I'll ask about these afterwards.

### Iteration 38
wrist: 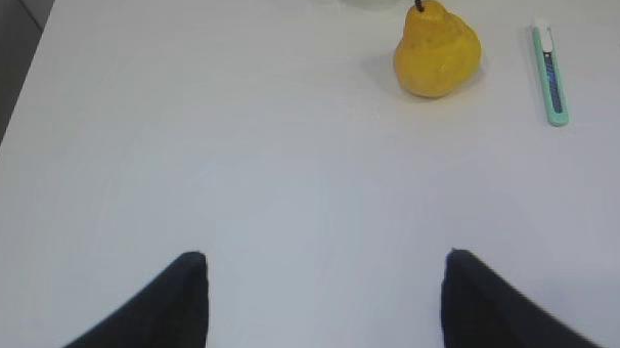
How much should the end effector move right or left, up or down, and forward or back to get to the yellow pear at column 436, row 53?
right 3.8 inches, up 0.1 inches and forward 12.4 inches
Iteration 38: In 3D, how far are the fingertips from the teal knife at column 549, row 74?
15.8 inches

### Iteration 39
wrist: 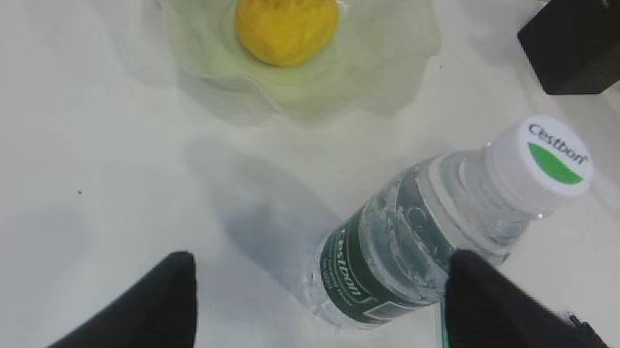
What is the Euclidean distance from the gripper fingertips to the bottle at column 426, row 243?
3.7 inches

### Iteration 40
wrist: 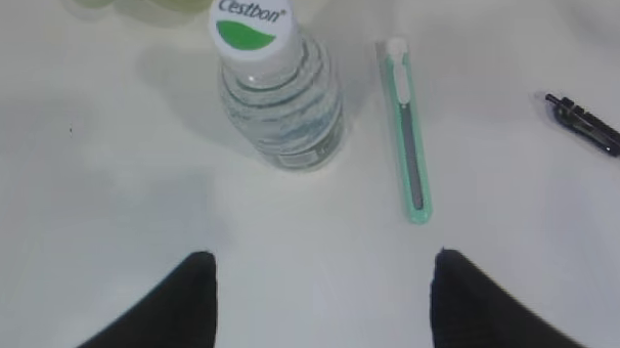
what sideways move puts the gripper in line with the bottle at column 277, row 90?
left 0.7 inches

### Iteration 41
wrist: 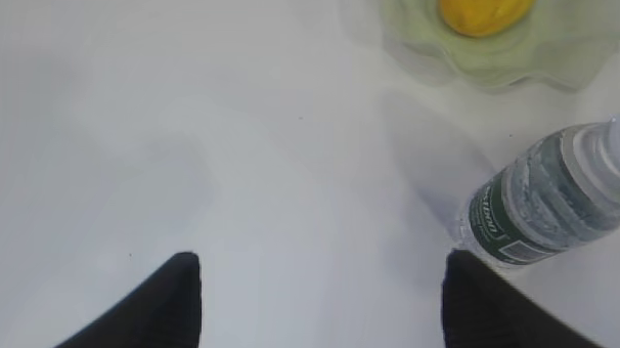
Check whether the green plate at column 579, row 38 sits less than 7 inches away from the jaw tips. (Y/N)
N
